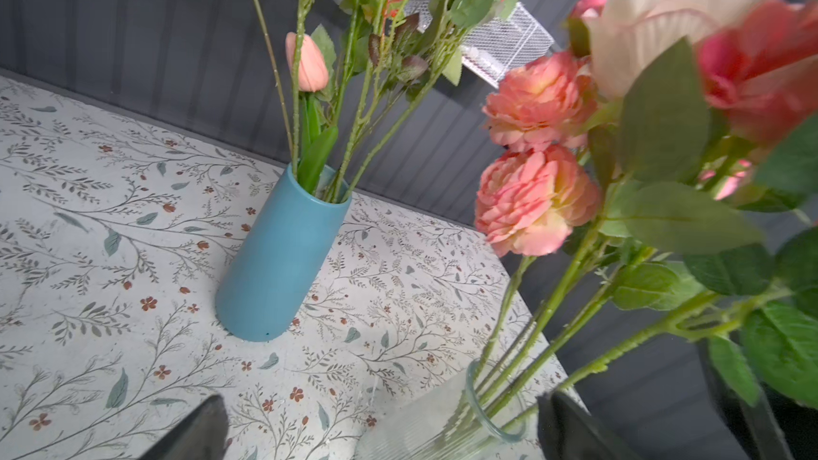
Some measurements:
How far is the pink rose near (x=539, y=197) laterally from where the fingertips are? Right 9.3 centimetres
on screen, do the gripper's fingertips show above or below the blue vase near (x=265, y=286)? Below
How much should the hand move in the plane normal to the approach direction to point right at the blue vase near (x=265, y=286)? Left 12.5 centimetres / down 11.8 centimetres
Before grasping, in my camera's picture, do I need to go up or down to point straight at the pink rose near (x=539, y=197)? Up
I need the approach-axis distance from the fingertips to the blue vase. Around 22.2 centimetres
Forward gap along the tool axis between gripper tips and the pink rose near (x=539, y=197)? Around 11.5 centimetres
